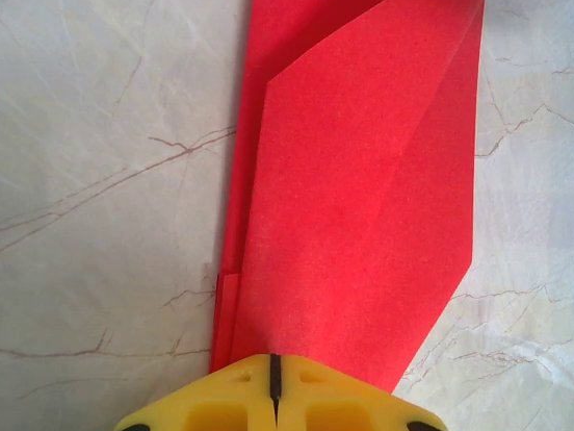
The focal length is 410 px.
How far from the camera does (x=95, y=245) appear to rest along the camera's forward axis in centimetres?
6.8

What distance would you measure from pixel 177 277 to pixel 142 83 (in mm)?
36

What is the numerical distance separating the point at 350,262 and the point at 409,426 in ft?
0.159

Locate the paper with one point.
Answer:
[362,181]

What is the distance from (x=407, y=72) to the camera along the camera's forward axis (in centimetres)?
11.4

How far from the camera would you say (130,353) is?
0.074 metres

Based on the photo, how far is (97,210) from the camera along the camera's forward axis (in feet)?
0.223

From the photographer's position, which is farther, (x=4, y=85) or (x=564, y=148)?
(x=564, y=148)

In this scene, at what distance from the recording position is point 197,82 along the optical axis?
0.255ft

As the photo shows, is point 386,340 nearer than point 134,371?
No

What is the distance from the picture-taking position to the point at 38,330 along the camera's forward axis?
0.209 ft

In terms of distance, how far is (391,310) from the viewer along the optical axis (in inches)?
4.67

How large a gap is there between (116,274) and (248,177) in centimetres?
3.2

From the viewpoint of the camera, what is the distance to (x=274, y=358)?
8.5cm

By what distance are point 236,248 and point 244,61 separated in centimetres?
3.8

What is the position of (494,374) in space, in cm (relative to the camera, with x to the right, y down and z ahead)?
(8.9, 6.8, 17.5)

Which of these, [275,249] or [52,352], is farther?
[275,249]

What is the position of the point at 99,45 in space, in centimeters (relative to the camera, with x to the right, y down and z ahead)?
(-3.1, -2.8, 6.6)
